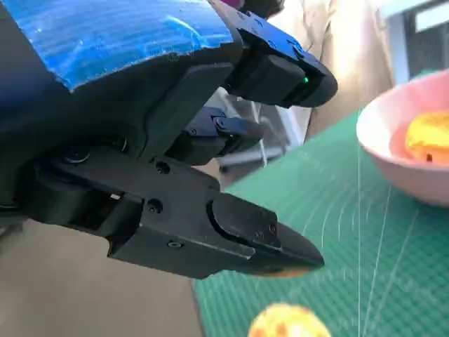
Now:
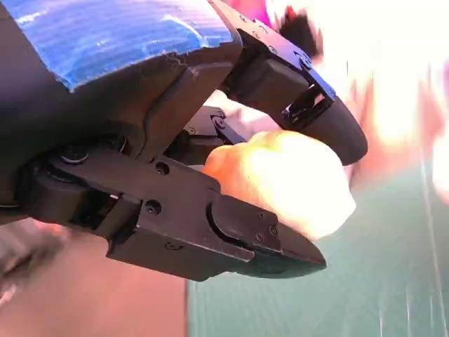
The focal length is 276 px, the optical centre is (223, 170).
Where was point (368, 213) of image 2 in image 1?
[317, 160]
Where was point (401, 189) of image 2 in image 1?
[342, 140]
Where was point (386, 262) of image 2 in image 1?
[327, 196]
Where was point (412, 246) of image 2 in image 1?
[345, 183]
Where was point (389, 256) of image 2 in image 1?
[329, 191]
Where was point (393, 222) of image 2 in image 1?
[334, 166]
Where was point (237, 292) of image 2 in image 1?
hidden
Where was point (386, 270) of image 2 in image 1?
[327, 201]
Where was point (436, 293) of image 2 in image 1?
[355, 212]
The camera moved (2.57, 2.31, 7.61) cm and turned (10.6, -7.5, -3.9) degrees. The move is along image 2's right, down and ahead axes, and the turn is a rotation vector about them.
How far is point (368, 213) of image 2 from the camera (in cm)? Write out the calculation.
In image 1: (317, 160)
Lens distortion: small
With the camera's turn undone = (317, 160) rotated by (-10.6, 7.5, 3.9) degrees = (360, 221)
Shift in x = 360 − 368 = -8 px, too small to triangulate
Depth by eye ≈ 36.2 cm
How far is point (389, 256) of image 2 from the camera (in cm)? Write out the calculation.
In image 1: (329, 191)
Lens distortion: small
With the camera's turn undone = (329, 191) rotated by (-10.6, 7.5, 3.9) degrees = (374, 256)
Shift in x = 374 − 389 = -15 px
Pixels from centre = 374 − 223 = 151 px
Depth = (focal length × move right − pixels from centre × move ahead) / shift = (276 × 2.57 − 151 × 7.61) / (-15) = (709.32 − 1149.11) / (-15) = -439.79 / (-15) = 29.3 cm
